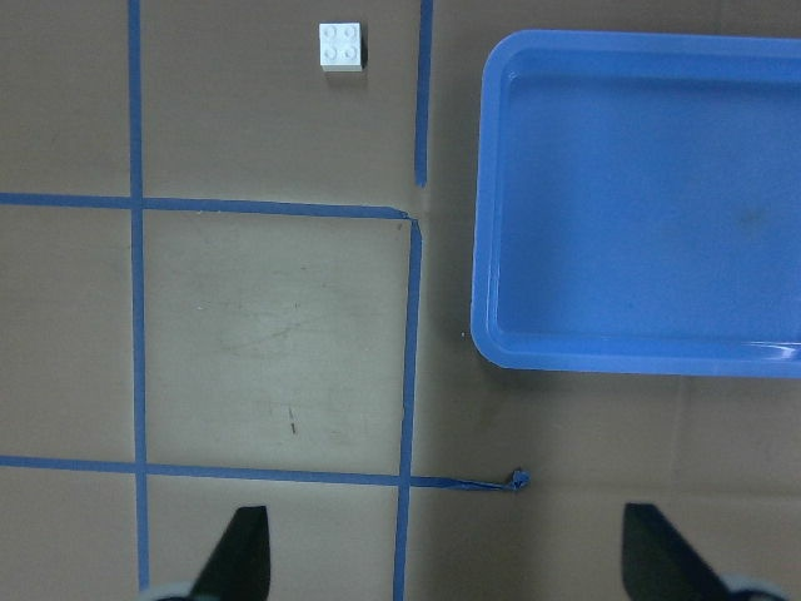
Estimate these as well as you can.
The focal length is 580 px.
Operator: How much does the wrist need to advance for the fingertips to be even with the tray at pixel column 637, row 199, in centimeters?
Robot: about 34.7 cm
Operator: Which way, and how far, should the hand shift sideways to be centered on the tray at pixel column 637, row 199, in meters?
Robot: 0.183 m right
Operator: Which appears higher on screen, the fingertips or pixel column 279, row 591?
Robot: the fingertips
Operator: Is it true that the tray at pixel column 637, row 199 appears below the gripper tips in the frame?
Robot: no
